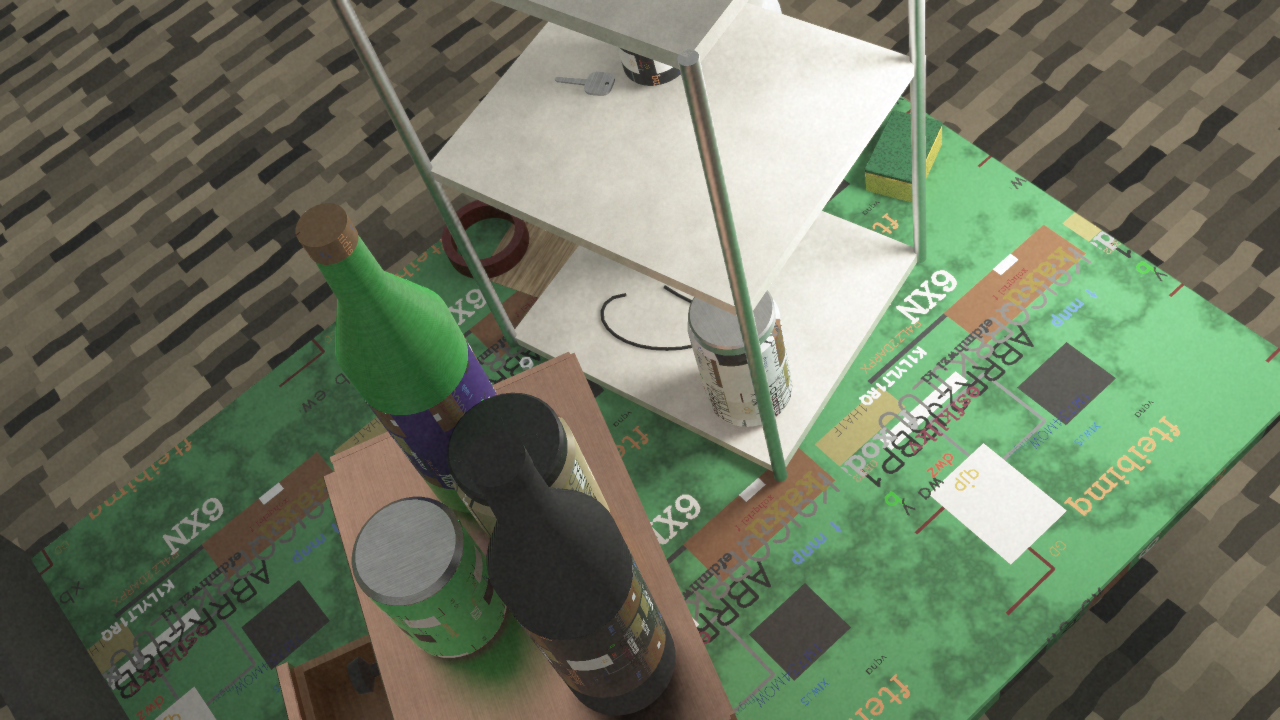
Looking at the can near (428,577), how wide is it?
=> 7.2 cm
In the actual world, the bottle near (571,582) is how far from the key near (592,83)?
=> 63.7 cm
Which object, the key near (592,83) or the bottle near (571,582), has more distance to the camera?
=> the key
